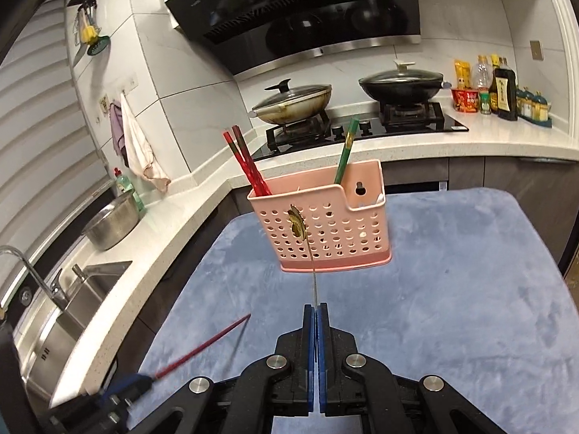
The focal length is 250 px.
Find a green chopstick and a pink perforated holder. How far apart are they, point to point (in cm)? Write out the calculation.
Green chopstick: at (346, 151), depth ≈ 31.5 cm
Pink perforated holder: at (327, 227), depth ≈ 34.0 cm
Difference in the image plane ≈ 10.5 cm
Depth difference = 34.0 − 31.5 = 2.5 cm
Distance = √(difference in the image plane² + depth difference²) = √(10.5² + 2.5²) = 10.8 cm
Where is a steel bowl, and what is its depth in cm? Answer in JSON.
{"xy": [111, 227], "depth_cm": 61.5}
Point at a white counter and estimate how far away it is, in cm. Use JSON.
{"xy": [163, 219], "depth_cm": 64.8}
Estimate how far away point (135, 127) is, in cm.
61.9
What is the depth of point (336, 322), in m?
0.322
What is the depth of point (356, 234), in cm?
34.4
